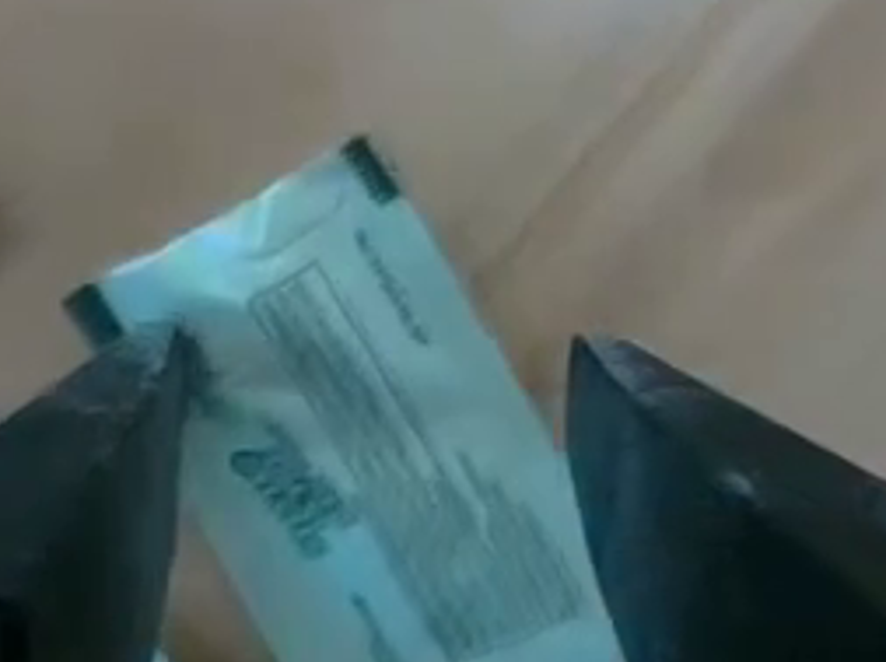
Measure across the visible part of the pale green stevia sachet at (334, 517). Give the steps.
Physical span: about 3.4 cm
Endpoints: (228, 581), (529, 401)
Span in the image = sqrt((529 - 228)^2 + (581 - 401)^2) = 351 px
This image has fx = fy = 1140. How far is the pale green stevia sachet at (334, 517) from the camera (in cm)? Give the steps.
Distance from the camera = focal length * physical span / span in the image = 1140 * 3.4 / 351 = 11.0 cm
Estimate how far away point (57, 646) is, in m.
0.065
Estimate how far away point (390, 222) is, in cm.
10.9
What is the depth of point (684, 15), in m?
0.114
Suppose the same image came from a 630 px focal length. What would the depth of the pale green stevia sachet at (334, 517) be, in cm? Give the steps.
Distance from the camera = focal length * physical span / span in the image = 630 * 3.4 / 351 = 6.1 cm
